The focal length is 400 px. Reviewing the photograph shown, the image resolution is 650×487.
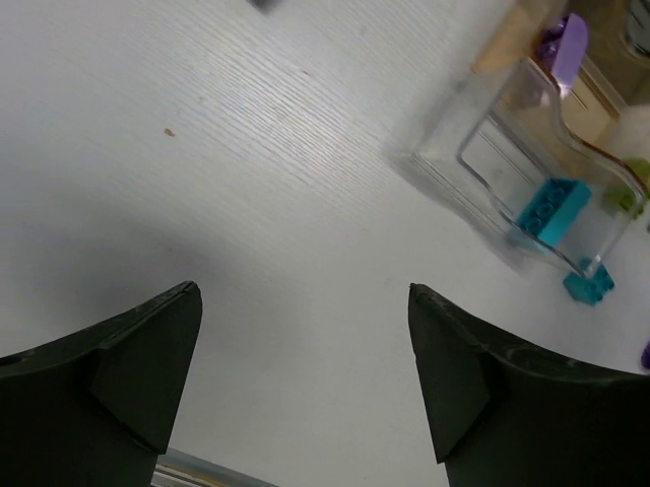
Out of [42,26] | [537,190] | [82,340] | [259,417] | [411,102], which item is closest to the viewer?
[82,340]

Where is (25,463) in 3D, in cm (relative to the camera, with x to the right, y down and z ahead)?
(-4.8, 3.6, 6.5)

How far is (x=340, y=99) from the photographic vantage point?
0.29m

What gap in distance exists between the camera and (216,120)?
26.9 centimetres

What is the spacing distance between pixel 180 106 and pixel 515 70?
218 millimetres

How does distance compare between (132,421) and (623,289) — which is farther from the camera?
(623,289)

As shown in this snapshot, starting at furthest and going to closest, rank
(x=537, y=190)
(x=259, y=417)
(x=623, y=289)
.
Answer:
(x=623, y=289) → (x=537, y=190) → (x=259, y=417)

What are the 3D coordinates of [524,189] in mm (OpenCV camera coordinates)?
(183, -51, 350)

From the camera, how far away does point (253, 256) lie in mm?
296

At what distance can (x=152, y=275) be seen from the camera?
28.0 cm

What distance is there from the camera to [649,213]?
1.304 ft

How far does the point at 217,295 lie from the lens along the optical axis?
0.969 feet

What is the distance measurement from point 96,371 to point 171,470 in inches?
11.42

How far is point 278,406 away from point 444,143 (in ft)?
0.80

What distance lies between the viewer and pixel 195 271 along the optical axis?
0.29m

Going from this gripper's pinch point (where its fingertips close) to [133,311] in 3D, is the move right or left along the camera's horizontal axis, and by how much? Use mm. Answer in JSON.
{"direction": "left", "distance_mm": 46}

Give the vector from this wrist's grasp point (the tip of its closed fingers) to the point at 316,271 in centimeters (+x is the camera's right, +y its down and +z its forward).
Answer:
(0.4, 0.2, 16.3)

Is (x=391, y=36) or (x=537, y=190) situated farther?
(x=537, y=190)

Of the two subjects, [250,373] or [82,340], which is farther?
[250,373]

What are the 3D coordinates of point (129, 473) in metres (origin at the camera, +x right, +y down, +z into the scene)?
(-0.046, 0.055, 0.095)

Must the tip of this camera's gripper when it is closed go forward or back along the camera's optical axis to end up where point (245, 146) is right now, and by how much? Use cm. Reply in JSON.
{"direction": "forward", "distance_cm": 12.8}

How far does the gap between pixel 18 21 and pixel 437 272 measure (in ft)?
1.10

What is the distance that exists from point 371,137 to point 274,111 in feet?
0.25

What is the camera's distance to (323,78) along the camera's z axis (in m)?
0.28

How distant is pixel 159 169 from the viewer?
0.27 m

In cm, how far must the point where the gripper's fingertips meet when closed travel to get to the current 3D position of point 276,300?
16.3

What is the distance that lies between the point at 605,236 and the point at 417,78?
255mm
